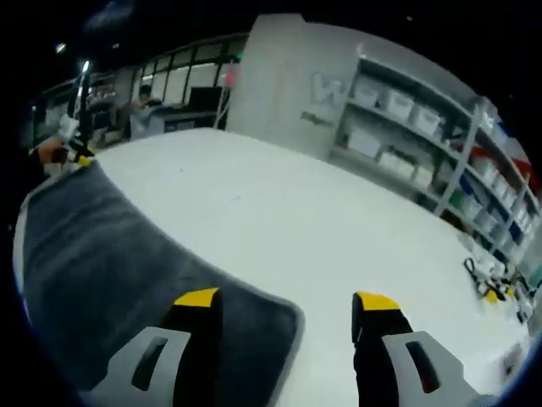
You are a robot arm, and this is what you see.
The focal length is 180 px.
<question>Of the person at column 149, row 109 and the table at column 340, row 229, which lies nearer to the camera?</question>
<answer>table</answer>
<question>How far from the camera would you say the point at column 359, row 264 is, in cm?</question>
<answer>28.8</answer>
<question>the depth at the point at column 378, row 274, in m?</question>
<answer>0.274</answer>
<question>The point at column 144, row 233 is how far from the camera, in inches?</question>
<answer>8.4</answer>
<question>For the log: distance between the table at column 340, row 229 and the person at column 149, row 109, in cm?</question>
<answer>264.1</answer>
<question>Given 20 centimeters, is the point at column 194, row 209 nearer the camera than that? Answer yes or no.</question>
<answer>No.</answer>
